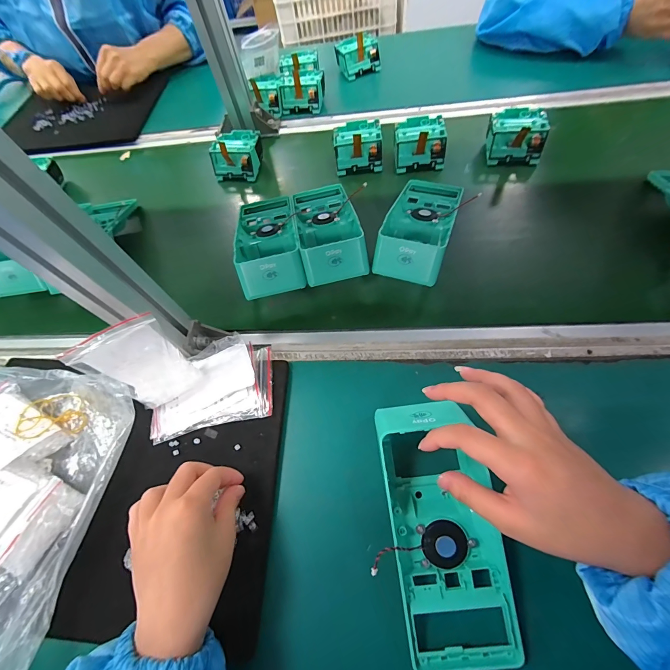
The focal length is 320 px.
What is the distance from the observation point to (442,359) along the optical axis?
34.8 centimetres

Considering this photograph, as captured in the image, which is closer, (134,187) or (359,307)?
(359,307)

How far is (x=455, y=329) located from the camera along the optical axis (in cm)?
36.2

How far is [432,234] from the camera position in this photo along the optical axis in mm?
412

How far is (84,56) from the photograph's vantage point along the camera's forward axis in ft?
2.209

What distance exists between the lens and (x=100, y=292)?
251mm

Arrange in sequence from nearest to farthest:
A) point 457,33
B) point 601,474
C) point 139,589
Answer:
point 601,474 < point 139,589 < point 457,33

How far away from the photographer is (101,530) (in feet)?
0.945

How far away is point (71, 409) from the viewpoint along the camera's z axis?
347 mm

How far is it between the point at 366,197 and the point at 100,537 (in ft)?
1.676

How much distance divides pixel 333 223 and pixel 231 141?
0.252m

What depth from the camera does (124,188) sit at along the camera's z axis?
0.914 m

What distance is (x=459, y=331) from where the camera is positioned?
35.9 cm

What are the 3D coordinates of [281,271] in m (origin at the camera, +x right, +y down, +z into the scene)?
(-0.064, -0.077, 0.380)

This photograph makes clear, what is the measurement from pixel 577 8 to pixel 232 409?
0.825 metres

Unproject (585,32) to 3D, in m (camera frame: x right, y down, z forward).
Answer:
(0.431, -0.520, 0.543)

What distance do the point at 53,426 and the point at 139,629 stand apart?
0.766ft

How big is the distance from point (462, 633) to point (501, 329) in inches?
10.98

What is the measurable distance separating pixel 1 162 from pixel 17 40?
2.853 feet

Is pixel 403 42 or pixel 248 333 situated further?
pixel 403 42

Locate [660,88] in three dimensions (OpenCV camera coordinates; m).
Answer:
(0.526, -0.398, 0.509)

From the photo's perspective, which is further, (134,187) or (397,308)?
(134,187)

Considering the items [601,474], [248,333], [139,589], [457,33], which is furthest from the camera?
[457,33]
